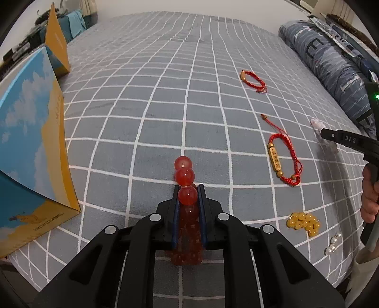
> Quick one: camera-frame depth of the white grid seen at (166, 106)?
18cm
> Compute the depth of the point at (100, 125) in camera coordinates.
16cm
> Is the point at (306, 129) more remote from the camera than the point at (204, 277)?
Yes
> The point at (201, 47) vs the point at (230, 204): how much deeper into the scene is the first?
23cm
